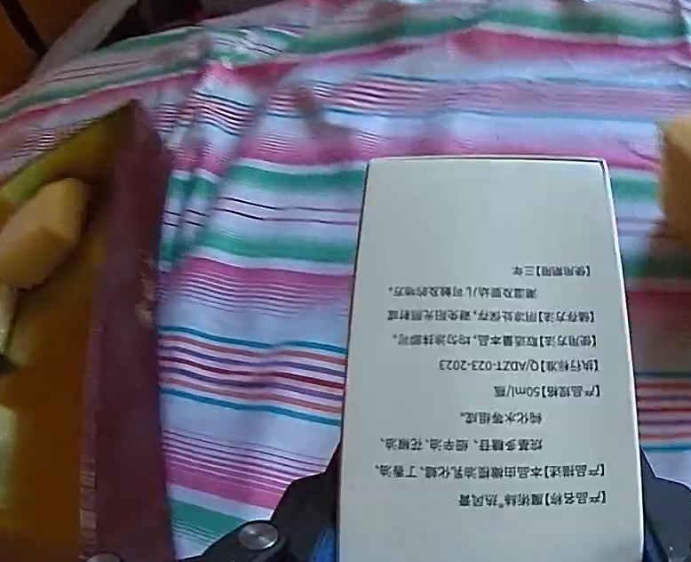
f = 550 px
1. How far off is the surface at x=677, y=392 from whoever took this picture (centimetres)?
About 17.8 centimetres.
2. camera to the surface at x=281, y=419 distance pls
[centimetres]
I'd say 22.4 centimetres.
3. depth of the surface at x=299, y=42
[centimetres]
It's 38.6 centimetres away.
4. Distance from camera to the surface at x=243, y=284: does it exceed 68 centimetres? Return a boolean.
False
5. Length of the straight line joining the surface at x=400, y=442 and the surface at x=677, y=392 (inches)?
Roughly 5.8 inches in a straight line.
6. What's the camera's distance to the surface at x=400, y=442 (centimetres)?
Estimated at 8.9 centimetres.
